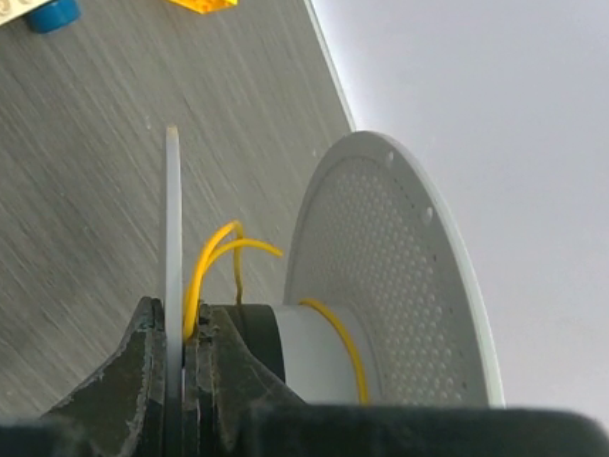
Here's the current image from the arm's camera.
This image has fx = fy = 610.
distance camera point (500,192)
About 65.9 cm from the camera.

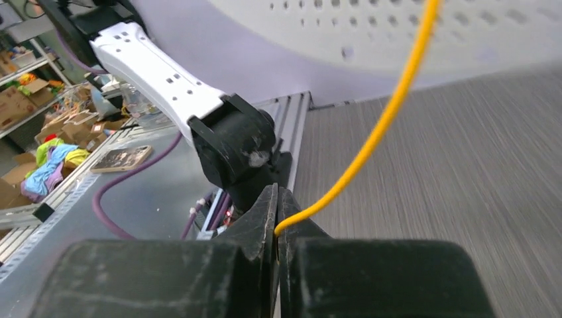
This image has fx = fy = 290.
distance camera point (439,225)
About 29.3 cm from the camera.

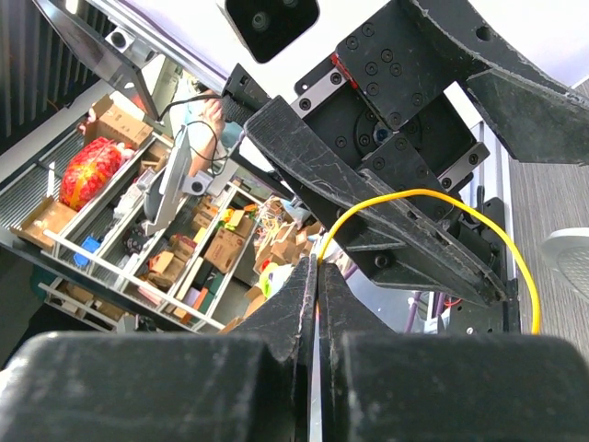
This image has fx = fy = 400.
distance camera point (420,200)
About 19.4 cm from the camera.

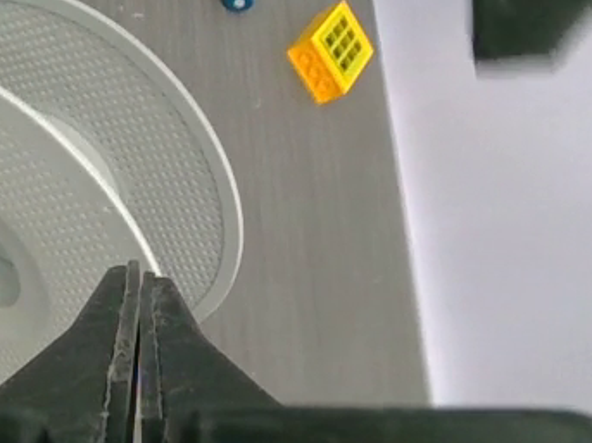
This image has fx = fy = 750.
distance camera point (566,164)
About 77.5 cm from the camera.

